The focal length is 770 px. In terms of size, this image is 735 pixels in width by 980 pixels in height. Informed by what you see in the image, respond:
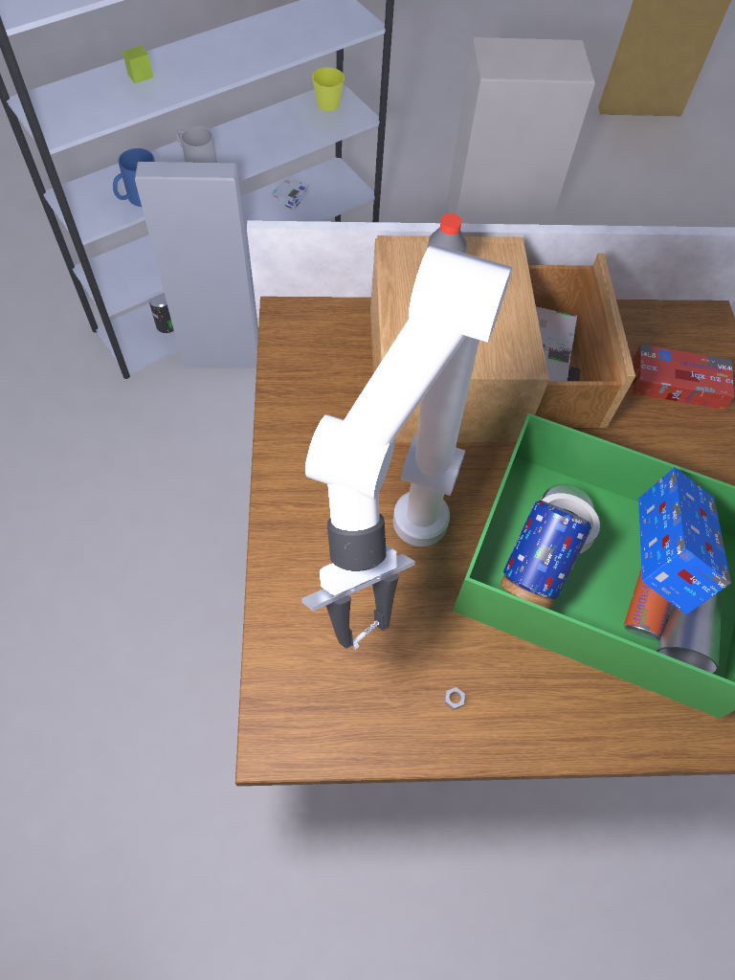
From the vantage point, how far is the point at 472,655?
3.669 ft

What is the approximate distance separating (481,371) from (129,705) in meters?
1.177

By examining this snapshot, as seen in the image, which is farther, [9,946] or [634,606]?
[9,946]

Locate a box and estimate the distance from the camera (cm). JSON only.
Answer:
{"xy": [681, 542], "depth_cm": 96.1}

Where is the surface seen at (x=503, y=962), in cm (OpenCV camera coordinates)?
(27.8, 96.1, 157.6)

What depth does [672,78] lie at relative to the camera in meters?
2.838

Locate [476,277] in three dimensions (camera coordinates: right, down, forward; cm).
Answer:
(8.9, -17.4, 63.3)

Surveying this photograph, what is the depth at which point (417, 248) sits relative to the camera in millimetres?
1277

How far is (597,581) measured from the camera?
118.1cm

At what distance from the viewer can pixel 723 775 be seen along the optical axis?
177.5cm

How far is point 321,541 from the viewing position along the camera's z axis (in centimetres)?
119.7

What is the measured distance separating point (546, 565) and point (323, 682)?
1.150ft

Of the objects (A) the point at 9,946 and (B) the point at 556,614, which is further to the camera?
(A) the point at 9,946

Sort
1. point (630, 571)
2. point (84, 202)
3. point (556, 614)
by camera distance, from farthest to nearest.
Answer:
point (84, 202) > point (630, 571) > point (556, 614)

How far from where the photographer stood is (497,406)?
1.210 m

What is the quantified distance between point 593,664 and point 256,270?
87.2 cm

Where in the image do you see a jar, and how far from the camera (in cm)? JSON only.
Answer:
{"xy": [545, 554], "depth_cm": 105.0}

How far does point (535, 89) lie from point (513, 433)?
4.355ft

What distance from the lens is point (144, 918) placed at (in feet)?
5.204
